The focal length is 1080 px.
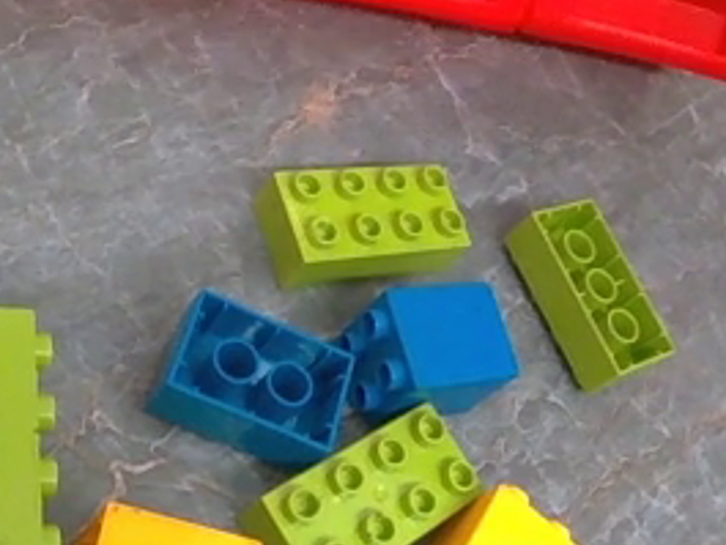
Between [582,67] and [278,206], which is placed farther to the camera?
[582,67]

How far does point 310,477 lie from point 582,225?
0.158m

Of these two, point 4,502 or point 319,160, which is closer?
point 4,502

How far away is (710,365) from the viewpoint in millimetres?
409

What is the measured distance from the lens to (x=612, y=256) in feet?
1.255

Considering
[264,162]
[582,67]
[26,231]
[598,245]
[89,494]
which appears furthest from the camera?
[582,67]

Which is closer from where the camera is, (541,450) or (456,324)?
(456,324)

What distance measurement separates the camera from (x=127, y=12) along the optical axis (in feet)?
1.183

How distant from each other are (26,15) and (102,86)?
3.2 centimetres

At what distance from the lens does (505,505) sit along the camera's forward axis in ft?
0.973

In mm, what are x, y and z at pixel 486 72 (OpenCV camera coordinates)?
(50, -80, 430)

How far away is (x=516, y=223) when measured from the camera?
1.305ft

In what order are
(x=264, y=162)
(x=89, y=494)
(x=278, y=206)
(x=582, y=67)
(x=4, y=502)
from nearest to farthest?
(x=4, y=502)
(x=89, y=494)
(x=278, y=206)
(x=264, y=162)
(x=582, y=67)

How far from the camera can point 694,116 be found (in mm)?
483

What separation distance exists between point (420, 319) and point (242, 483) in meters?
0.069

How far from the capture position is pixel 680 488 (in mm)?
372

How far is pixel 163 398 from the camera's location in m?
0.285

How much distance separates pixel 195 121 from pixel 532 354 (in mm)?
137

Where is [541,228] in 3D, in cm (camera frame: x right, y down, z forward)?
(6.2, -1.5, 36.9)

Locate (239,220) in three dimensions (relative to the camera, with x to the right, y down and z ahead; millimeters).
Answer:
(-38, -16, 342)

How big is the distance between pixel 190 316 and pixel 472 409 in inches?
4.09

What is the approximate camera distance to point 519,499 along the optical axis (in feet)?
0.990

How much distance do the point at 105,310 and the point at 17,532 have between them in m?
0.083
